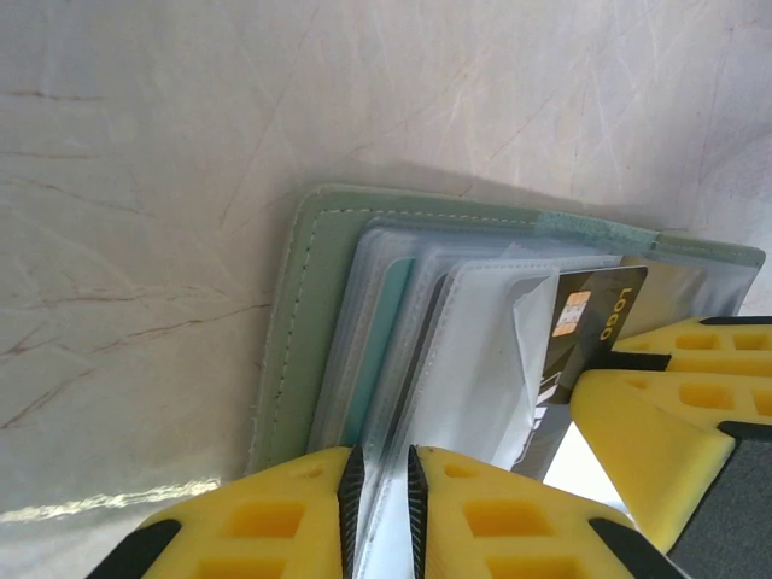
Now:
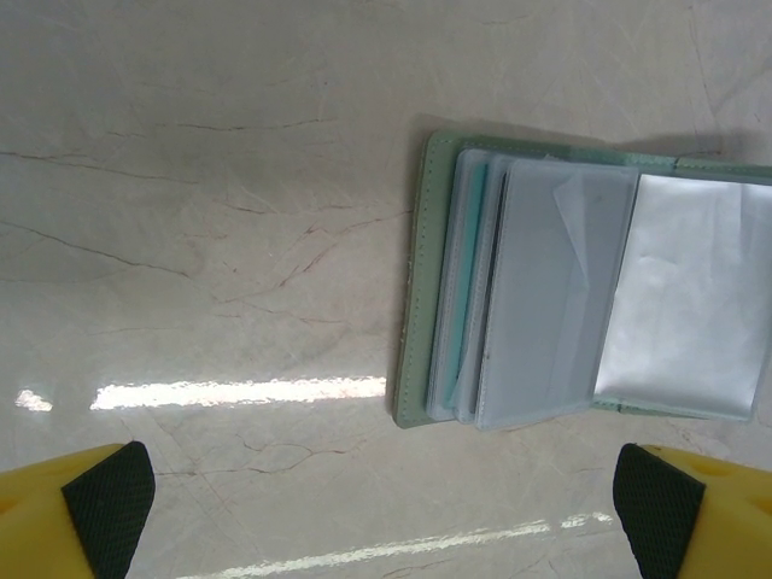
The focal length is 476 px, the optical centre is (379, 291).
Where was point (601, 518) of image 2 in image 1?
out of view
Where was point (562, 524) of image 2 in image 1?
out of view
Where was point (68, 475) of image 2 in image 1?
on the gripper
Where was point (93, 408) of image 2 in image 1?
out of view
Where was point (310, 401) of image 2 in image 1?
out of view
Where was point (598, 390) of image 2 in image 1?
hidden
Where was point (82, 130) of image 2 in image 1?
out of view
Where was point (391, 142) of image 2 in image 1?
[240, 174]
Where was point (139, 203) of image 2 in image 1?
out of view
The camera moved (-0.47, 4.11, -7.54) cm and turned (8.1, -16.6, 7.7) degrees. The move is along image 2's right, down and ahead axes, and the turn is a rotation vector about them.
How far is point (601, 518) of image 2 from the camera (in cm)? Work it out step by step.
Same point in image 1: out of view, so can't triangulate
Depth ≈ 23.3 cm
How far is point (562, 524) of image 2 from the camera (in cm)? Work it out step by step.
Same point in image 1: out of view, so can't triangulate
Depth ≈ 22.4 cm
